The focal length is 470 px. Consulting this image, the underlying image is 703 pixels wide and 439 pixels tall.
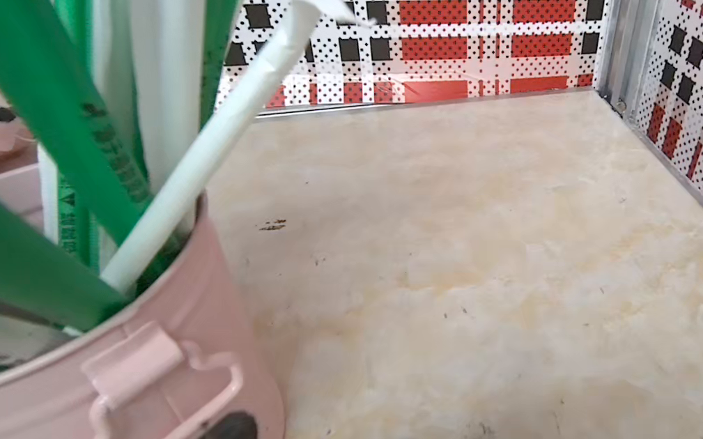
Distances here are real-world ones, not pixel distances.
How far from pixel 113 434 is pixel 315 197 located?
226mm

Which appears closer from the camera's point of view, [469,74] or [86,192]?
[86,192]

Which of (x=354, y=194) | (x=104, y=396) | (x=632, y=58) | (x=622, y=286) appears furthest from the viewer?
(x=632, y=58)

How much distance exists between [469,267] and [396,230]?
2.32 inches

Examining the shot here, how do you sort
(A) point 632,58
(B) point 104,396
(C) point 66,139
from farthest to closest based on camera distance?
1. (A) point 632,58
2. (B) point 104,396
3. (C) point 66,139

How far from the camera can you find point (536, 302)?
0.26 meters

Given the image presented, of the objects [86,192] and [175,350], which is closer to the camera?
[86,192]

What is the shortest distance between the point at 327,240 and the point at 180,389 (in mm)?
174

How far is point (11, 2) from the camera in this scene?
8.6 centimetres

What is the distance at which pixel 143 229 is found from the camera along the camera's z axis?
0.13 m

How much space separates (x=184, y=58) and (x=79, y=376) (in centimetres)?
7.7

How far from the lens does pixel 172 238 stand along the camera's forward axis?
14.9 cm

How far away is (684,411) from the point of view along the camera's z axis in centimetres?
19.7

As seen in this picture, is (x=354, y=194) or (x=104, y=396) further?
(x=354, y=194)

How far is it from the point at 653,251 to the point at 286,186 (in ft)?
0.88

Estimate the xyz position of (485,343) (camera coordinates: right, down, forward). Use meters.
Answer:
(0.072, 0.062, 0.246)

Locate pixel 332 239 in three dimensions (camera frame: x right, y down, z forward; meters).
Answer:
(-0.009, 0.011, 0.325)

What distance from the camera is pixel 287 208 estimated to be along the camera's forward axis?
35.7 cm

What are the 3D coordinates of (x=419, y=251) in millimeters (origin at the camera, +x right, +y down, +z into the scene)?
(46, 19, 304)

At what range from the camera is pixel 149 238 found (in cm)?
13.1

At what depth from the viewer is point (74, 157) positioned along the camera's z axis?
113 mm

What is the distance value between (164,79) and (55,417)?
82 mm

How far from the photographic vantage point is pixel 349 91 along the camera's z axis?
506 millimetres
